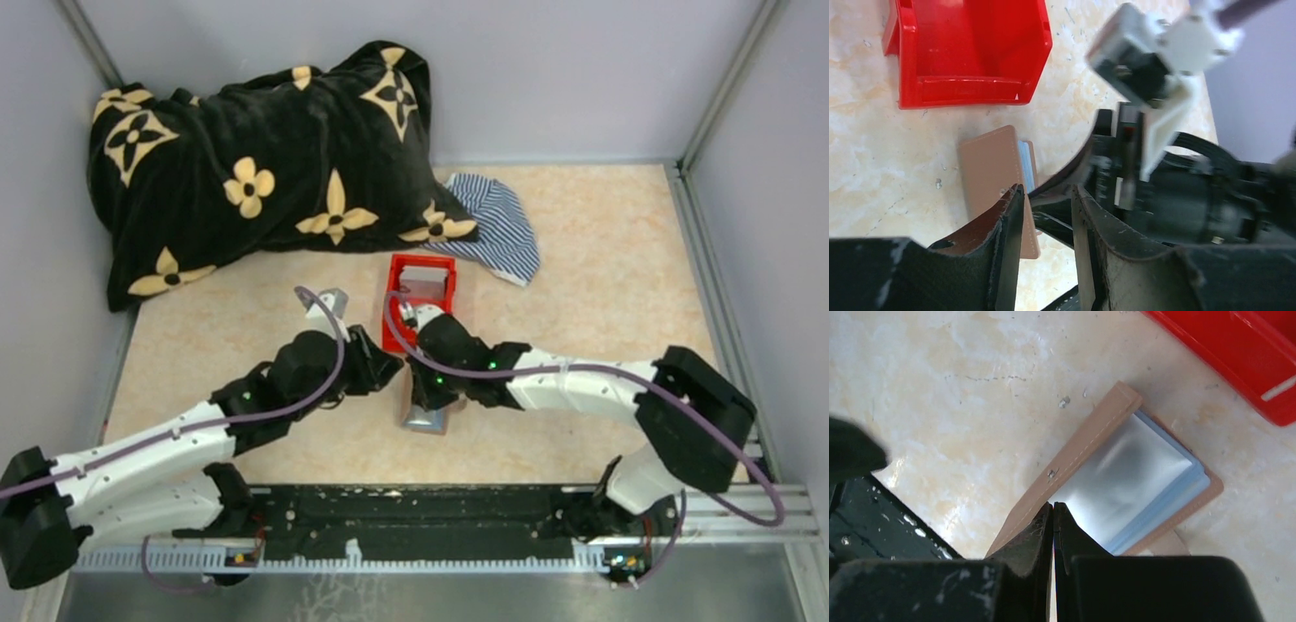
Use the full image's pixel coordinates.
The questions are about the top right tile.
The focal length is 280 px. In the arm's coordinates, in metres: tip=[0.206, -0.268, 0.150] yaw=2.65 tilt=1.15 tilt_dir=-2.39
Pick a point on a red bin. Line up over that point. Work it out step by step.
Red bin: at (968, 91)
Spot straight below the gripper: (959, 196)
Gap right in the picture ≈ -0.011 m, ignoring height (the point only appears right of the landing spot because of the viewpoint)
Gap up in the picture ≈ 0.087 m
Picture right, in the arm's axes = (cos(yaw), sin(yaw)) = (cos(2.65), sin(2.65)) = (-0.882, 0.472)
Picture up, in the arm's axes = (-sin(yaw), cos(yaw)) = (-0.472, -0.882)
Move = gap right × picture right + gap up × picture up = -0.011 × (-0.882, 0.472) + 0.087 × (-0.472, -0.882) = (-0.031, -0.082) m
Target = tip + move = (0.206, -0.268) + (-0.031, -0.082) = (0.175, -0.350) m
Distance to move = √((-0.031)² + (-0.082)²) = 0.088 m
Lined up already (within 0.02 m)? 0.088 ≥ 0.02, so no
